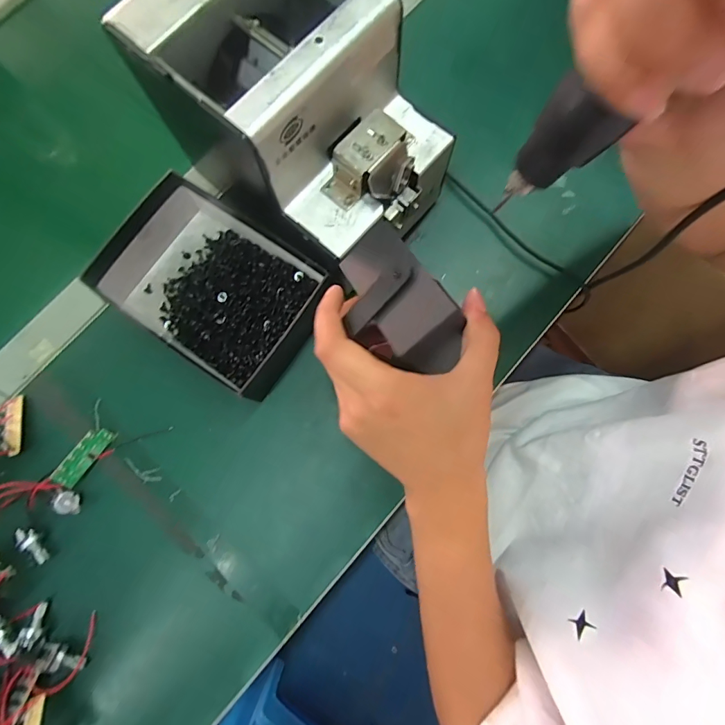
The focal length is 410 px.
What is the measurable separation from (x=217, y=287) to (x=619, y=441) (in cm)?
34.8

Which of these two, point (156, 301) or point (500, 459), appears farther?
point (500, 459)

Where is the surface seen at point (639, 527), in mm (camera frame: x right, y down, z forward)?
(187, 111, 275)

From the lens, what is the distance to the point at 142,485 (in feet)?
1.06

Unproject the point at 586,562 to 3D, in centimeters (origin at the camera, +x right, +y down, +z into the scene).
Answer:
(15.8, 14.1, 28.7)

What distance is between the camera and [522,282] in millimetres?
354

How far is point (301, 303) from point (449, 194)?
6.50 inches

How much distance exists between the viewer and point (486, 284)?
355mm

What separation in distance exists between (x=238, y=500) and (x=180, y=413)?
85 millimetres

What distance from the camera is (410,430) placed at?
217mm

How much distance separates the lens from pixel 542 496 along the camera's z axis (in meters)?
0.38

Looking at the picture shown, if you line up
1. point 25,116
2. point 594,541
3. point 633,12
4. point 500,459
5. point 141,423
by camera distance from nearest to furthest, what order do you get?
point 633,12, point 594,541, point 141,423, point 500,459, point 25,116

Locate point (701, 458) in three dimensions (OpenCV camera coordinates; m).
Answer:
(0.215, 0.061, 0.258)

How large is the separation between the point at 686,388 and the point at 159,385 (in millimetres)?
432

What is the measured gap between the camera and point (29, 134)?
0.55m

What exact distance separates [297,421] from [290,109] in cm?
21.4

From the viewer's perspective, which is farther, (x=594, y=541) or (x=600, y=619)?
(x=594, y=541)

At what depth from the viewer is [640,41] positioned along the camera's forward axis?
0.12 meters

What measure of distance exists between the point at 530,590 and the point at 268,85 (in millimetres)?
365

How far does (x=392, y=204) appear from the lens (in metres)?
0.29

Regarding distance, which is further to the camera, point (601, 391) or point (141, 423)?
point (601, 391)

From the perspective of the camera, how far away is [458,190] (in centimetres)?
36.0

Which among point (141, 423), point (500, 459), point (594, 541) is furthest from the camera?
point (500, 459)
